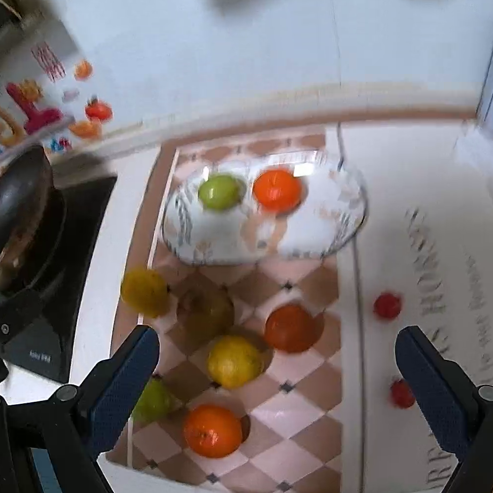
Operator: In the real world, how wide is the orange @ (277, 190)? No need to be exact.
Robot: Approximately 6 centimeters.
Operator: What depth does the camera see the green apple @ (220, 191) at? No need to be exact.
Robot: It's about 39 centimeters away.
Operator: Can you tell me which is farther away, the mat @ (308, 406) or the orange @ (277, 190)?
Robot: The farther one is the orange.
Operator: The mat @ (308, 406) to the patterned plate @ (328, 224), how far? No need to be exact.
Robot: 22 centimeters
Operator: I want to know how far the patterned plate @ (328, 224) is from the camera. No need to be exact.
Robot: Estimated at 38 centimeters.
